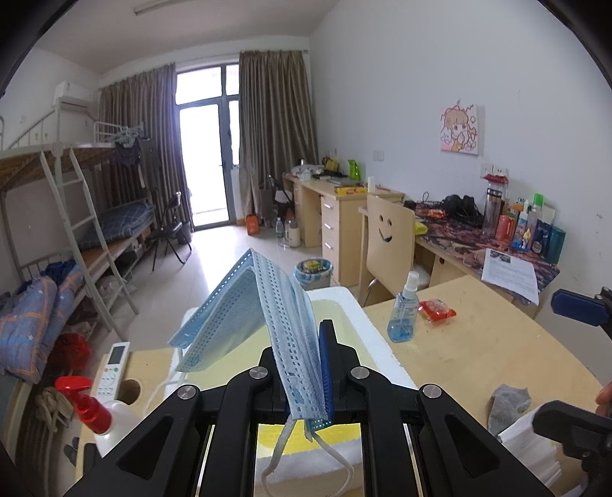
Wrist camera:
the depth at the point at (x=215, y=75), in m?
Roughly 2.451 m from the viewpoint.

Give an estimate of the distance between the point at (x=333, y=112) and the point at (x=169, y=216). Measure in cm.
~248.1 cm

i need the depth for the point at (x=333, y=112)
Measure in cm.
It's about 244.9 cm away.

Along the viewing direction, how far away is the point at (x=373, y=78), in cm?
It's 154.6 cm away.

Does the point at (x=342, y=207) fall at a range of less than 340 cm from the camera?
yes

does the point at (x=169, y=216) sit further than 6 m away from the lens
no

